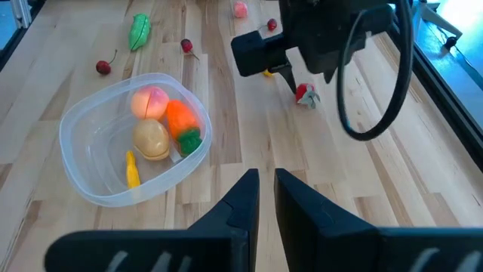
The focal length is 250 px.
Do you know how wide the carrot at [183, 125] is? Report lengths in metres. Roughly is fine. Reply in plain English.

It measures about 0.04 m.

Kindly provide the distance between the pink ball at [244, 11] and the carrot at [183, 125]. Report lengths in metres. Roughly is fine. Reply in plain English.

About 0.32 m, straight-line.

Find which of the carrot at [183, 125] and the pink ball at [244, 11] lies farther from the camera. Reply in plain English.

Probably the pink ball.

